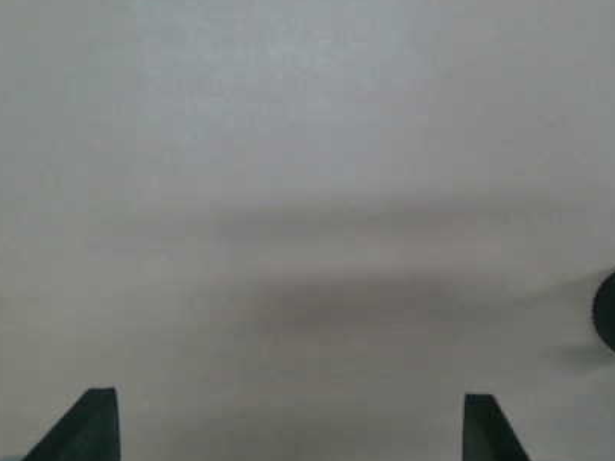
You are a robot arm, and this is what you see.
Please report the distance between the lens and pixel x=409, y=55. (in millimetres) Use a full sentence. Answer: In camera coordinates, pixel x=409, y=55 has a depth of 514 mm.
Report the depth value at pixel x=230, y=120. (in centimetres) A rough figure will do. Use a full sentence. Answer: Relative to the camera, pixel x=230, y=120 sits at a depth of 53 cm.
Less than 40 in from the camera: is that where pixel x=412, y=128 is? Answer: Yes
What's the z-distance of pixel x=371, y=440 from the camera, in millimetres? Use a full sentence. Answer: The depth of pixel x=371, y=440 is 584 mm.
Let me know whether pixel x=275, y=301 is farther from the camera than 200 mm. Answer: Yes
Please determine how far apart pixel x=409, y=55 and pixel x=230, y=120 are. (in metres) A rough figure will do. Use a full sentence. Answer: In the real scene, pixel x=409, y=55 and pixel x=230, y=120 are separated by 0.17 m, point to point.
